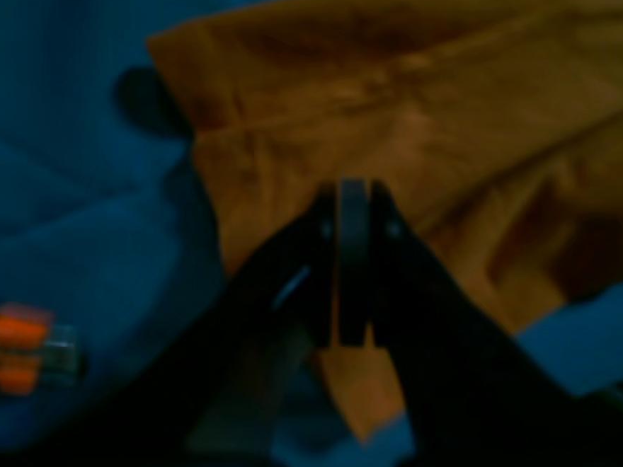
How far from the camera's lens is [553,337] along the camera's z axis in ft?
0.592

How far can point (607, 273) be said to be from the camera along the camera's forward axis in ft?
0.488

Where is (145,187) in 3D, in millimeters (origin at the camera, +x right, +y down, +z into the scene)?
(-72, -20, 178)

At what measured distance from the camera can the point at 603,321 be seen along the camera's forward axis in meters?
0.179

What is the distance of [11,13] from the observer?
16.9 cm

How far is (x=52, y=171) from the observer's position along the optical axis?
0.178 meters

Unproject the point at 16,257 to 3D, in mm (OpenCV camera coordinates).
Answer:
(-130, 11, 184)

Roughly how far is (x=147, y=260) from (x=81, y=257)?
2.9 cm

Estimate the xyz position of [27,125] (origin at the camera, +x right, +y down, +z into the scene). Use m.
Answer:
(-0.119, -0.045, 0.176)

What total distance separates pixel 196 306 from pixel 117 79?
10.3 centimetres

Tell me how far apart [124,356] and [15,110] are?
0.116 metres

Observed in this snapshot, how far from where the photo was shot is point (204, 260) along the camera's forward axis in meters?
0.181

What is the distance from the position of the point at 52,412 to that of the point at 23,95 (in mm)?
144

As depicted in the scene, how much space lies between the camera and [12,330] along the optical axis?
0.174m

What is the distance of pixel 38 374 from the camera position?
17.7 centimetres

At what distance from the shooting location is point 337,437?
19.0cm

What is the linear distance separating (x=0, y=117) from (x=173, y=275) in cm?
9.6

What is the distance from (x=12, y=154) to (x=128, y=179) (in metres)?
0.049
